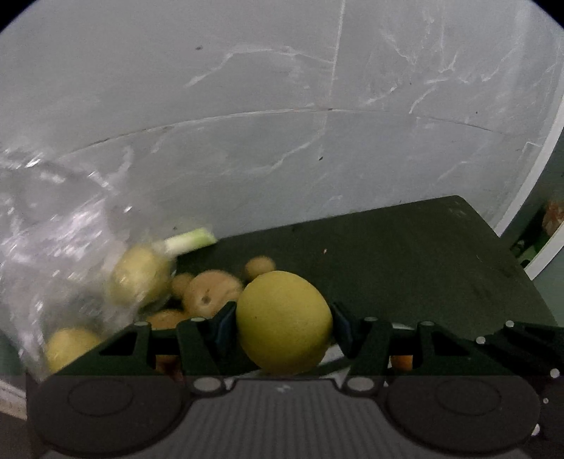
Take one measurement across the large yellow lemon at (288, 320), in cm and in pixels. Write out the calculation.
Physical size ≈ 4.6 cm
Endpoints: (237, 329), (331, 314)
Size in pixels = sqrt((331 - 237)^2 + (329 - 314)^2) = 95 px
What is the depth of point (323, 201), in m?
0.31
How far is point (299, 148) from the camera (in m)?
0.24
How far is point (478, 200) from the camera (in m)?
0.46
